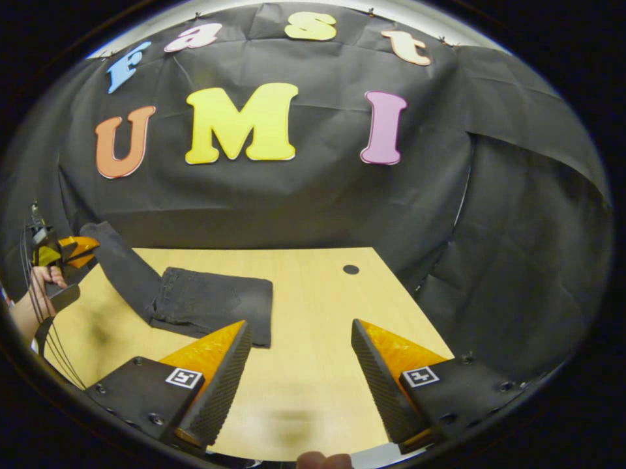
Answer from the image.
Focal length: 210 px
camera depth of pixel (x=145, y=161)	20.0 inches.
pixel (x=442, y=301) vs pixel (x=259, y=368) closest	Pixel (x=259, y=368).
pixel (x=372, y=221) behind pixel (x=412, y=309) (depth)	11.2 inches.
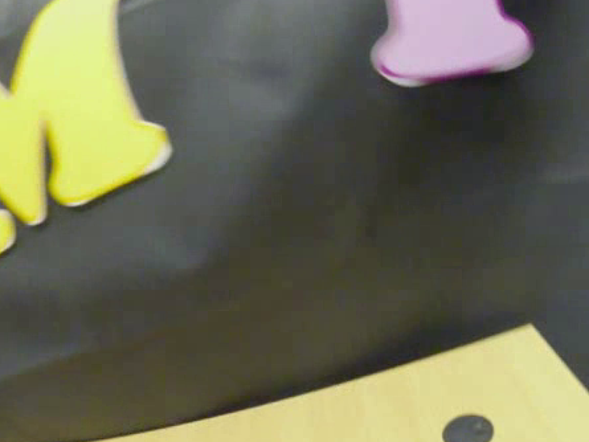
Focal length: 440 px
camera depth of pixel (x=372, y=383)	18.8 inches.
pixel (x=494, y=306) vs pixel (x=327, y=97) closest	Pixel (x=327, y=97).
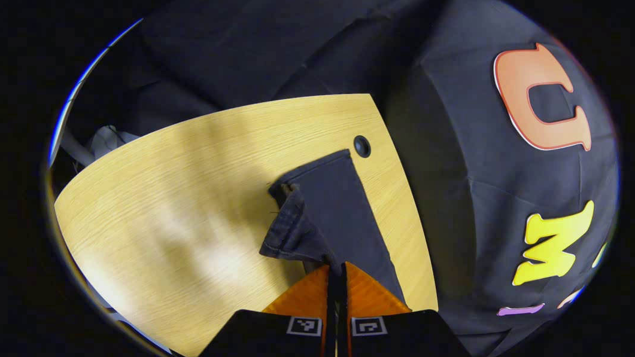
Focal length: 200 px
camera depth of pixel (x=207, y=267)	7.6 inches.
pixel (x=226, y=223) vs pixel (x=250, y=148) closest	Pixel (x=226, y=223).
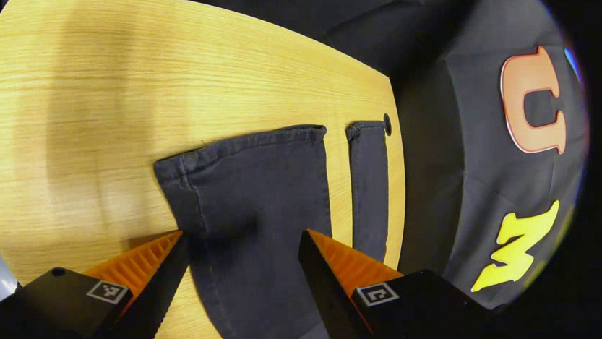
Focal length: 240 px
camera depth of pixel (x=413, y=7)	18.1 inches.
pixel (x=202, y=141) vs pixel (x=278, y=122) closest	Pixel (x=202, y=141).
